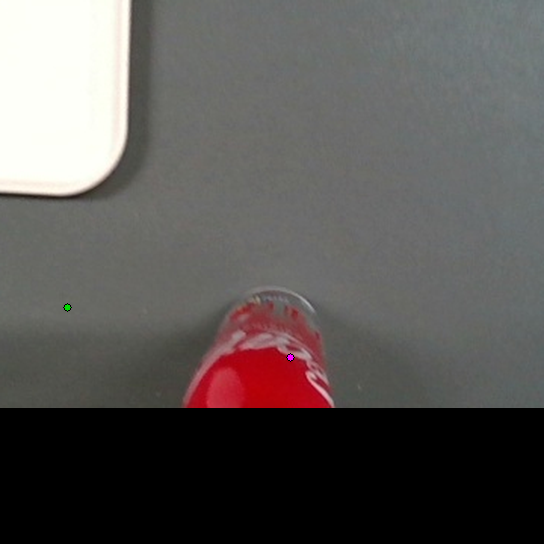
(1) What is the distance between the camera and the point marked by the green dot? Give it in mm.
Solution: 295
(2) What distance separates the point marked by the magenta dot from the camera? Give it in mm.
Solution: 181
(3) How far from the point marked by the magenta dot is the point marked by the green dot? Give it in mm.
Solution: 160
